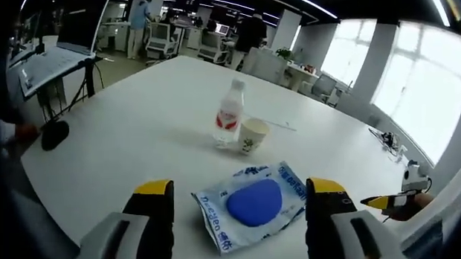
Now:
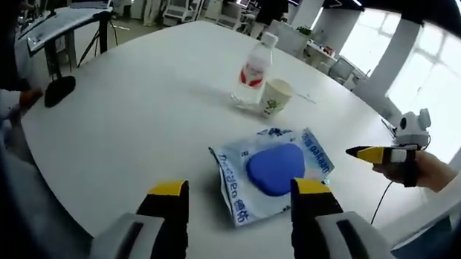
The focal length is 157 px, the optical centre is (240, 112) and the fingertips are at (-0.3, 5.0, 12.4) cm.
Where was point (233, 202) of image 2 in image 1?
[217, 235]
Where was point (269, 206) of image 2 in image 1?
[251, 235]
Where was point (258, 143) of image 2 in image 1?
[235, 183]
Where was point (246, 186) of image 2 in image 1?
[227, 221]
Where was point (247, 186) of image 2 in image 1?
[228, 221]
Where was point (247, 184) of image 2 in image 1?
[229, 219]
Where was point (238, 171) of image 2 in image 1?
[219, 209]
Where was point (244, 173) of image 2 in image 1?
[224, 210]
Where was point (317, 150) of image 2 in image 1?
[294, 181]
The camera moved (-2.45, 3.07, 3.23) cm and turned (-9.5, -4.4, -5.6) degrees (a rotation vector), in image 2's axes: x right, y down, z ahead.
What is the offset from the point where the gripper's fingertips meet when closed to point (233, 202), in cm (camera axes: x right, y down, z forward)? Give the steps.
In image 1: (217, 235)
Lens distortion: too large to triangulate
Depth ≈ 15.5 cm
Right of the camera ≈ -0.7 cm
Down from the camera ≈ 10.1 cm
Offset = (right, down, depth) − fingertips = (-0.7, 10.1, 15.5) − (-0.3, 5.0, 12.4) = (-0.4, 5.1, 3.1) cm
Would closing now pinch that exact spot? no
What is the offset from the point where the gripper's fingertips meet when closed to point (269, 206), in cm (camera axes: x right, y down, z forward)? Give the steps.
In image 1: (251, 235)
Lens distortion: too large to triangulate
Depth ≈ 17.6 cm
Right of the camera ≈ 3.8 cm
Down from the camera ≈ 12.3 cm
Offset = (right, down, depth) − fingertips = (3.8, 12.3, 17.6) − (-0.3, 5.0, 12.4) = (4.1, 7.3, 5.2) cm
Would closing now pinch that exact spot? no
